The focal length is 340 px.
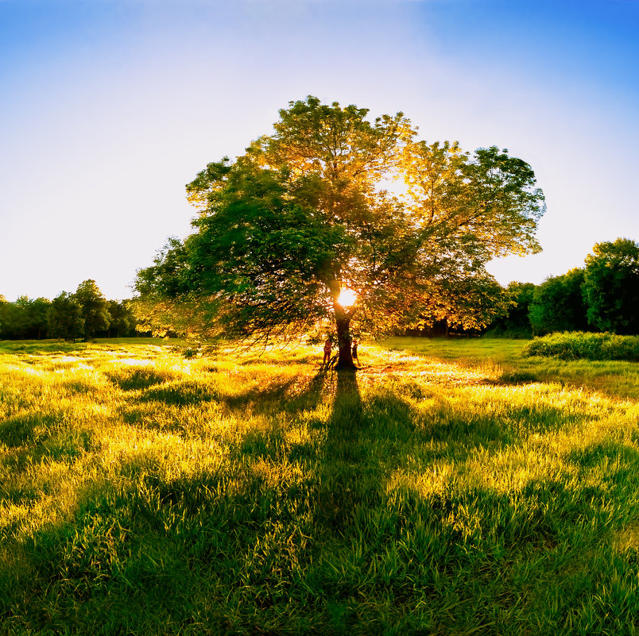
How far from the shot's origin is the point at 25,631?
84.6 inches

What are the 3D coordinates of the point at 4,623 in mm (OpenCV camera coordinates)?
(-2009, 1951, 2199)

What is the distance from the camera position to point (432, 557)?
2664 millimetres

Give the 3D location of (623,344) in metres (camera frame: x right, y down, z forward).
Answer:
(16.98, 1.51, 19.27)

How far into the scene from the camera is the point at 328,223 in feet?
38.4

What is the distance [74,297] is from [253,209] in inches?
2470

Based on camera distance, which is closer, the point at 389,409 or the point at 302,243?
the point at 389,409

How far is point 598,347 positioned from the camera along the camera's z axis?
1973cm

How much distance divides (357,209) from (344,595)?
37.3 ft

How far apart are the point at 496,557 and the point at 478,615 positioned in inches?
21.6

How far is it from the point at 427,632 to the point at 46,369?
16.3 metres

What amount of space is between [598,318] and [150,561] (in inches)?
2287

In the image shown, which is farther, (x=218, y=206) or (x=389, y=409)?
(x=218, y=206)

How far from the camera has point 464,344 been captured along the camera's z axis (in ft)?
124

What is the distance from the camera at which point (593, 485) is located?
3.72 m

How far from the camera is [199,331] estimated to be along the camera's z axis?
1247cm

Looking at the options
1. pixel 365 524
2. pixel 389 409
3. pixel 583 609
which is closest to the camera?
pixel 583 609

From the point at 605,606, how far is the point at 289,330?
11.4m

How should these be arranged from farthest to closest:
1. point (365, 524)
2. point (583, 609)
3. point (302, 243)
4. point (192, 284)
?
1. point (192, 284)
2. point (302, 243)
3. point (365, 524)
4. point (583, 609)

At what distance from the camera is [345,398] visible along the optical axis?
8469 mm

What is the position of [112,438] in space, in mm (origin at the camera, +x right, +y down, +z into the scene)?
(-3198, 1866, 5328)

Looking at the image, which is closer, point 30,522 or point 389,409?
point 30,522

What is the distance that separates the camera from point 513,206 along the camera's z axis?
13906mm
